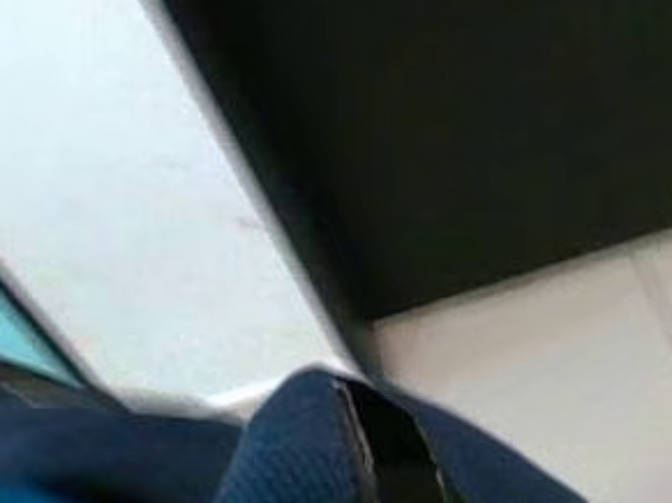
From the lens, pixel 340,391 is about 9.4cm away.
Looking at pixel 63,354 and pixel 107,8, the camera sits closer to pixel 107,8.
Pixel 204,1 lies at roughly 93.5cm from the camera.
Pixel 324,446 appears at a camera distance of 8.4cm.
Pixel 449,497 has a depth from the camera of 8.5cm.
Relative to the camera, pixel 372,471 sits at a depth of 8.3cm.
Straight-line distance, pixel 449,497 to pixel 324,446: 1.2cm.
